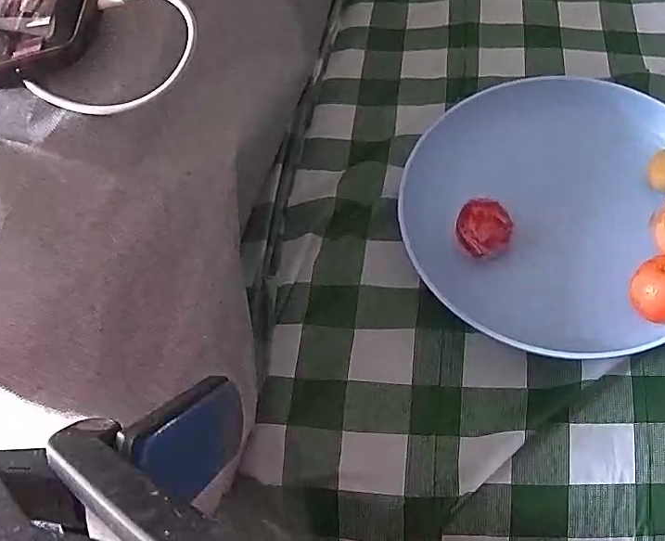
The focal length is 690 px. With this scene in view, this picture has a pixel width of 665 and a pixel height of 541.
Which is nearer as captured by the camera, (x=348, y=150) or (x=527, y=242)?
(x=527, y=242)

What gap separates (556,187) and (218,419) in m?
0.31

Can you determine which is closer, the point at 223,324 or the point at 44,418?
the point at 44,418

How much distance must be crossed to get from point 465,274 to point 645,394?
11.5 centimetres

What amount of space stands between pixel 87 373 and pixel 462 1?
400 millimetres

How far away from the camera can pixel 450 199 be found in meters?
0.39

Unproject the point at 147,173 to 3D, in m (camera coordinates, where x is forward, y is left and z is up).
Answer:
(0.296, 0.083, 0.041)

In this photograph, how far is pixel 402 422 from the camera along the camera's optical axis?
1.111ft

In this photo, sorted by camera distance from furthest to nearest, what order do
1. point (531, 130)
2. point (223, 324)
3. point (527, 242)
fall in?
point (531, 130) → point (527, 242) → point (223, 324)

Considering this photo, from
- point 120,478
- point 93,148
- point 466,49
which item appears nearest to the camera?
point 120,478

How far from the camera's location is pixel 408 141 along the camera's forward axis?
43.7cm

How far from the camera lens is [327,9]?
0.49 meters

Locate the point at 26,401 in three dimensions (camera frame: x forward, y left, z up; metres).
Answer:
(0.251, 0.122, -0.052)

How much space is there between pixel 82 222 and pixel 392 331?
0.561 feet

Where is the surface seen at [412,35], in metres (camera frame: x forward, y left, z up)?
(0.493, -0.056, 0.175)

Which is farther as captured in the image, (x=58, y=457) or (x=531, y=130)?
(x=531, y=130)

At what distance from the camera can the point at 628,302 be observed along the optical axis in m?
0.34

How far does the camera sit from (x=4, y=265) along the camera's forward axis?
0.26 metres

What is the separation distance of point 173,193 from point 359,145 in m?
0.17

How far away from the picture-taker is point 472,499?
0.32m

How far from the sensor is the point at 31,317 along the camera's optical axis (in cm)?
25.5

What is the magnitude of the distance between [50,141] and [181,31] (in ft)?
0.27

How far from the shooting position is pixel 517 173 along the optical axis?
0.40m
